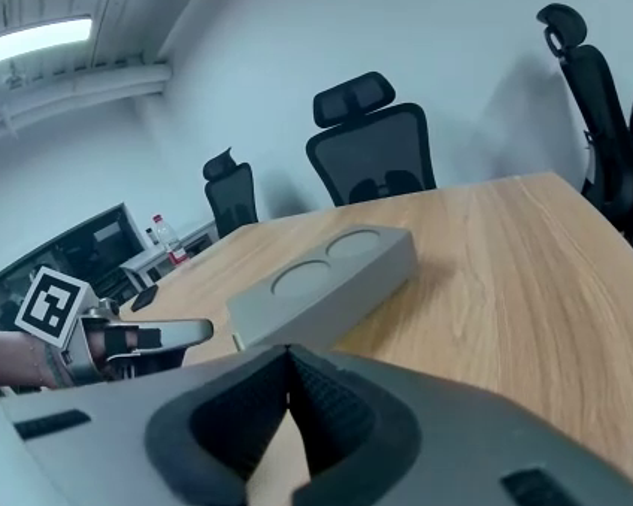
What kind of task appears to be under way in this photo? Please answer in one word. Manipulation
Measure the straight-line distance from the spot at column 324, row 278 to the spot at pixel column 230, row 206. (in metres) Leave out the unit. 1.47
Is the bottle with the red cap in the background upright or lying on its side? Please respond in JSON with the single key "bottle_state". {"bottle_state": "upright"}
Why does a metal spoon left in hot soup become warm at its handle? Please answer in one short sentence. Heat travels along the metal by conduction.
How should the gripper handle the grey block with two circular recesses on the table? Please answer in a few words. Grasp firmly across its narrow sides.
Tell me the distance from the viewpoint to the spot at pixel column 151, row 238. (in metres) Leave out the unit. 2.15
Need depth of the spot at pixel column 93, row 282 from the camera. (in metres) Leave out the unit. 1.77
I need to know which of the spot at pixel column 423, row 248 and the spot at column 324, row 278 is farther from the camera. spot at pixel column 423, row 248
